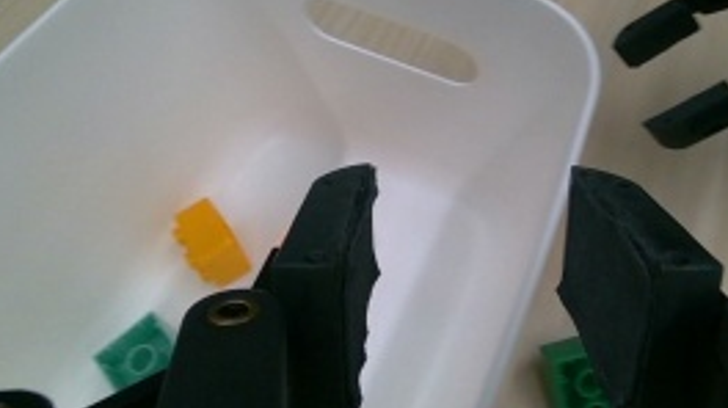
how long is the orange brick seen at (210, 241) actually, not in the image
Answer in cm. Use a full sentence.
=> Along its longest axis, the orange brick seen at (210, 241) measures 4.1 centimetres.
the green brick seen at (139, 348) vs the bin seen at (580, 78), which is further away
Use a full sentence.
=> Measured from the camera, the farther of the green brick seen at (139, 348) and the bin seen at (580, 78) is the green brick.
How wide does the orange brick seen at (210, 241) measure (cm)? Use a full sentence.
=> In reality, the orange brick seen at (210, 241) is 2.4 centimetres wide.
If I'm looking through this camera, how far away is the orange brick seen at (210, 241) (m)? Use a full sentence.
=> The orange brick seen at (210, 241) sits 0.283 metres from the camera.
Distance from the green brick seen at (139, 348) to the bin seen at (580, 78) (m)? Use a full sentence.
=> The bin seen at (580, 78) and the green brick seen at (139, 348) sit about 0.221 metres from each other.
